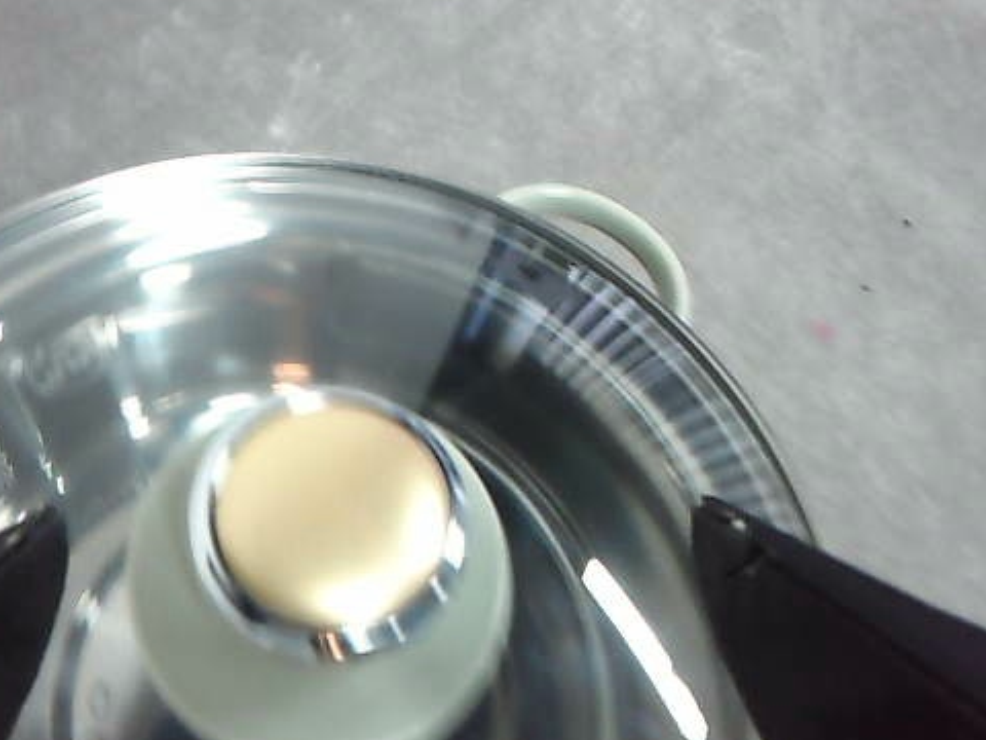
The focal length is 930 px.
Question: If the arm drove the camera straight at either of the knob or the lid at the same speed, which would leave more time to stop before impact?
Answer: the lid

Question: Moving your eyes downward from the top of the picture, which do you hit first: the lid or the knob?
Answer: the lid

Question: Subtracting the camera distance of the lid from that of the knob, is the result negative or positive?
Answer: negative

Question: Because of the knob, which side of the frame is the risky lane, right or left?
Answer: left

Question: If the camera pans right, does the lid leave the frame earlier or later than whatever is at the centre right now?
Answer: earlier

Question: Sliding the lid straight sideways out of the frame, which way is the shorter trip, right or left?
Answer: left

